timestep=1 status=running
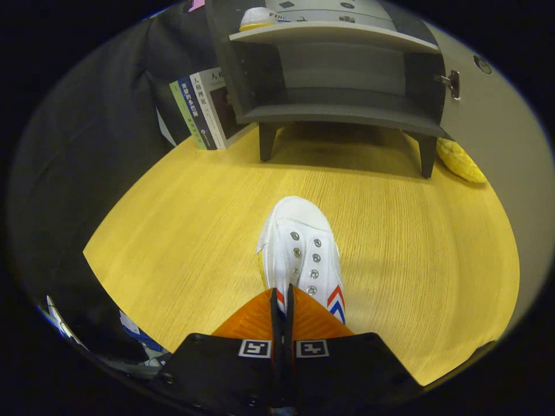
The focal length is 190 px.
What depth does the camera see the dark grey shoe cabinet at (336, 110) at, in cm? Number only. 23
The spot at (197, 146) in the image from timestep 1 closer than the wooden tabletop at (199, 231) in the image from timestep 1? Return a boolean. false
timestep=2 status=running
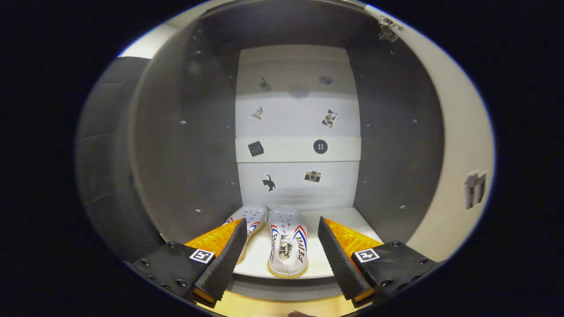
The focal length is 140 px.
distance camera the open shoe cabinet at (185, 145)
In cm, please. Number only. 18
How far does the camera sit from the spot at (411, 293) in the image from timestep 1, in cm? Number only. 16
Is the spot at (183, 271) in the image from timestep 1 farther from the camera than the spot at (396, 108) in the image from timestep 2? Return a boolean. true
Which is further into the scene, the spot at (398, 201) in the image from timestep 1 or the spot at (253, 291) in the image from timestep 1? spot at (398, 201) in the image from timestep 1
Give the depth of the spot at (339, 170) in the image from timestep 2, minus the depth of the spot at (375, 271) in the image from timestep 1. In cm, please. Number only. 18
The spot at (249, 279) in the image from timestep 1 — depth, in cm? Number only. 22
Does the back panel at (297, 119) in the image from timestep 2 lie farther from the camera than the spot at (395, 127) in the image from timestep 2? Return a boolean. true
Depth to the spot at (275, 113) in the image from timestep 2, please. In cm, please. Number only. 36
